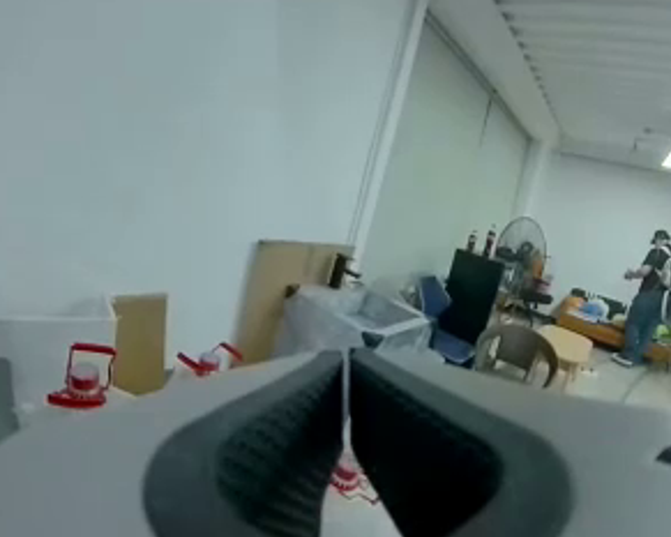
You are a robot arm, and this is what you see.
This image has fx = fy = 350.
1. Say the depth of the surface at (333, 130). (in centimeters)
Approx. 143.8cm
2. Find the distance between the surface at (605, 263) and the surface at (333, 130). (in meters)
Approx. 4.781m
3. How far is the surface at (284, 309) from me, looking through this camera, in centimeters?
Approx. 158.7cm
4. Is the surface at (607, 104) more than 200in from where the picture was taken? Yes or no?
No
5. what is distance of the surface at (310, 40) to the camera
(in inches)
Approx. 45.6in
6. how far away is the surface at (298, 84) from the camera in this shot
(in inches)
Approx. 47.8in
